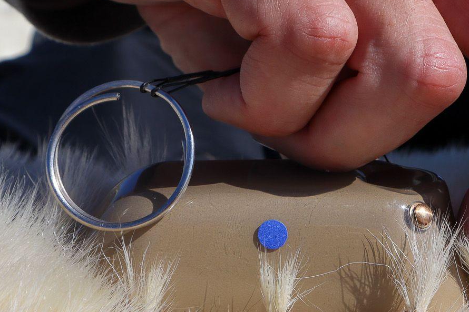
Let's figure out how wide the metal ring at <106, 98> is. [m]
0.035 m
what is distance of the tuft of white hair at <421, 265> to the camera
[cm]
23.6 cm
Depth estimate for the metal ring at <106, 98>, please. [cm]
25.3 cm
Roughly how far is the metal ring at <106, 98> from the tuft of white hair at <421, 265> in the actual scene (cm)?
9.2 cm
